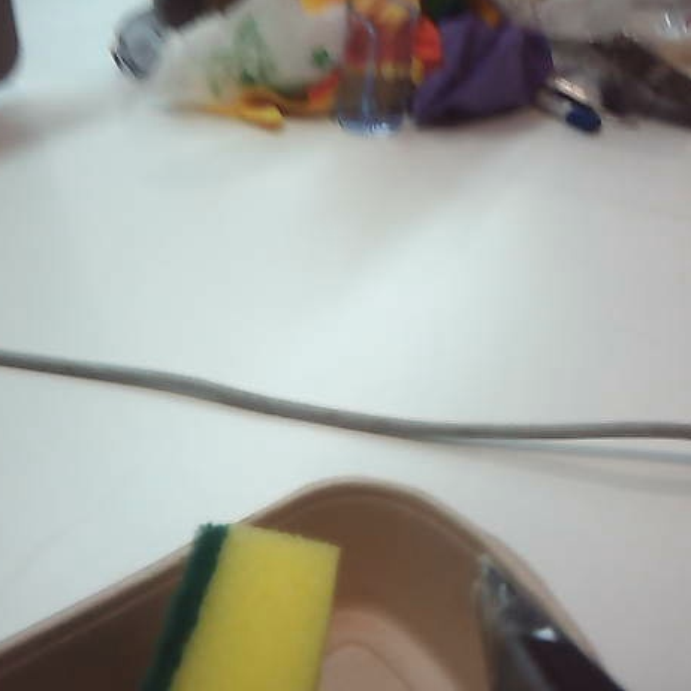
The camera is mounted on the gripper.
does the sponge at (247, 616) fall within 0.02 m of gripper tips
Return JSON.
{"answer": false}

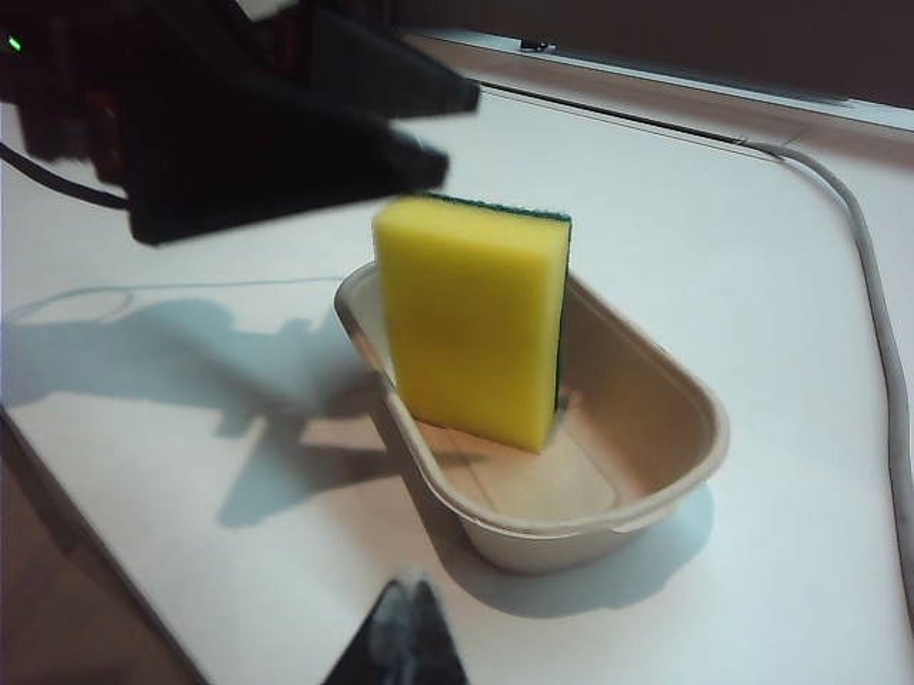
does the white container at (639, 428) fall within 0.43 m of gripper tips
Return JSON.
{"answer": true}

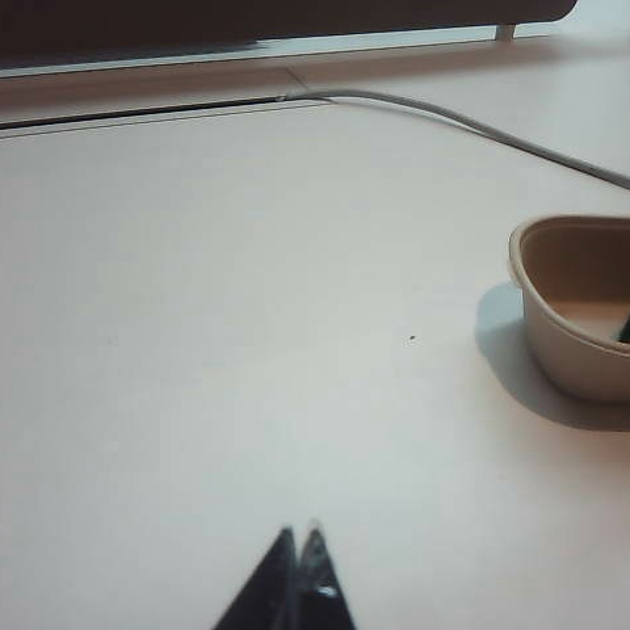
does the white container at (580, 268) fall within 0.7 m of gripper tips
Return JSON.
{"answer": true}

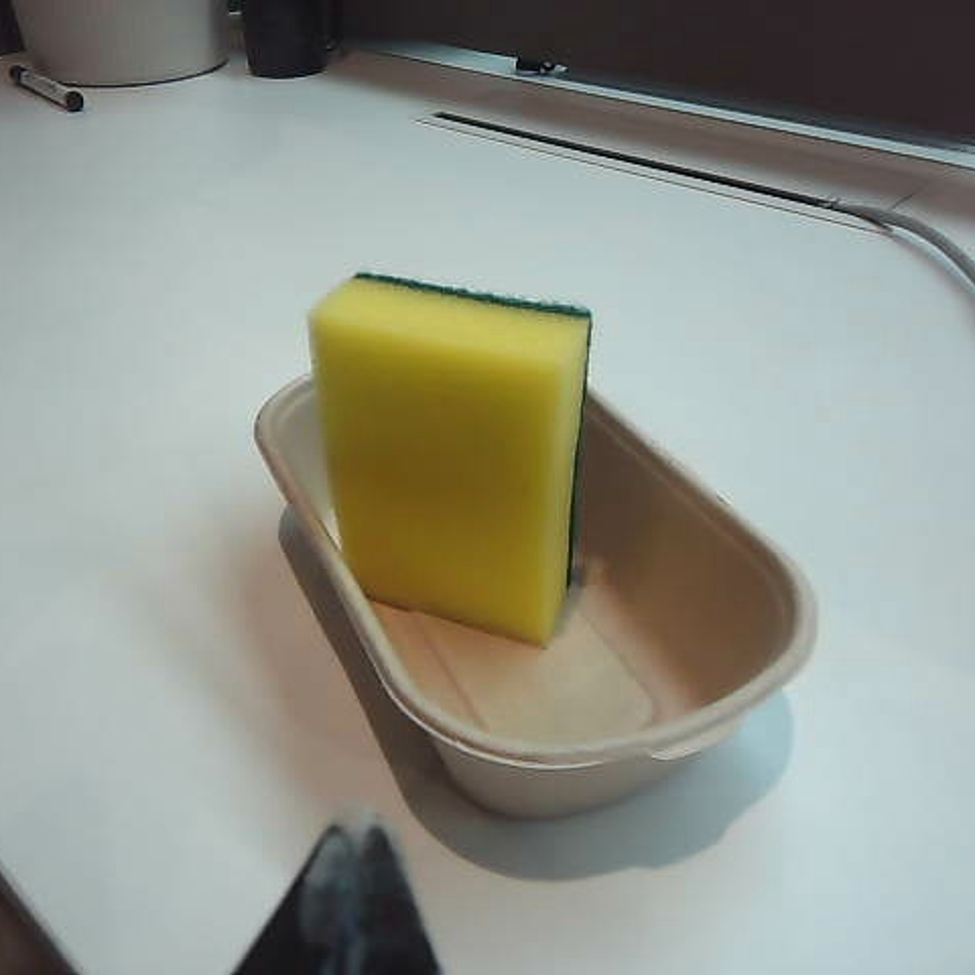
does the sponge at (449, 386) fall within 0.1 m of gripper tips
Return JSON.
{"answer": false}

